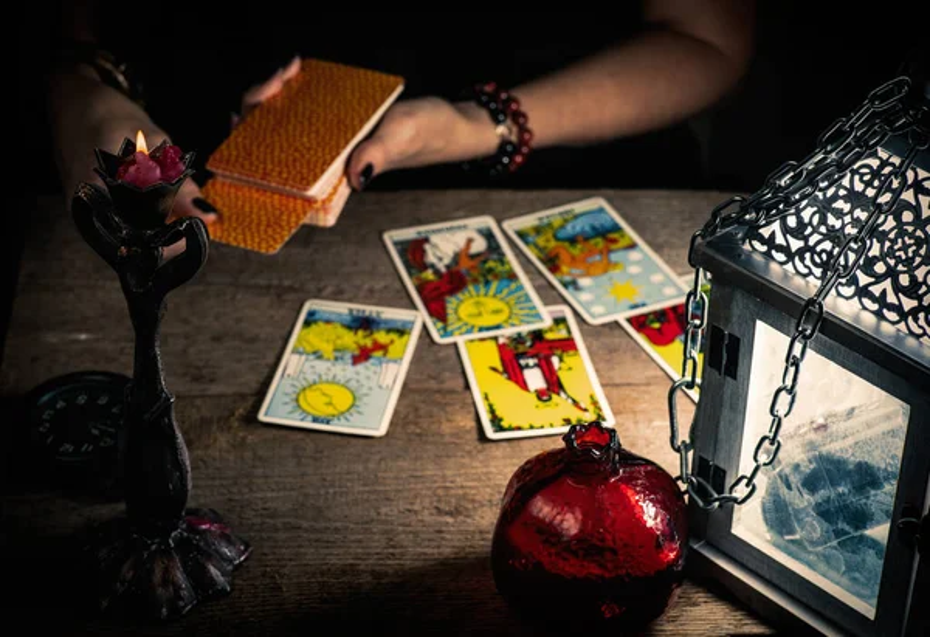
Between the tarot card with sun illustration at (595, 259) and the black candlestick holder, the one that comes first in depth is the black candlestick holder.
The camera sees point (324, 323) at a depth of 971 millimeters.
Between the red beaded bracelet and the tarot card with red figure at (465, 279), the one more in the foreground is the tarot card with red figure.
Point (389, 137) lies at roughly 1119 millimeters from the camera.
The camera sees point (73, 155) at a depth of 1085 millimeters.
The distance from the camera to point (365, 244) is 1042 millimeters.
